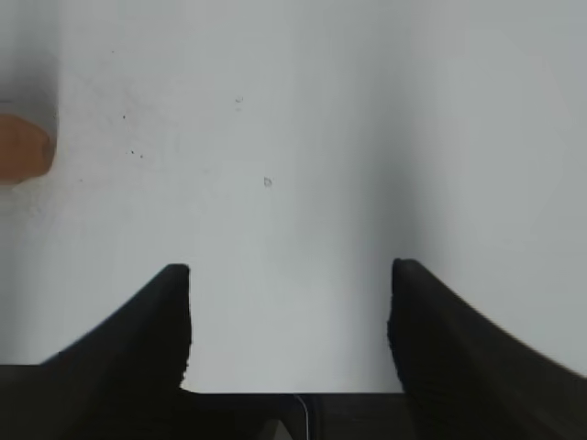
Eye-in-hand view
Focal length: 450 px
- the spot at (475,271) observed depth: 395 millimeters.
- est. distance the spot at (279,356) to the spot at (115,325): 332 millimeters.
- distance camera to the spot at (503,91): 410 millimeters.
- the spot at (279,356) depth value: 399 millimeters.
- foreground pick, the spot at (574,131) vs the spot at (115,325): The spot at (115,325).
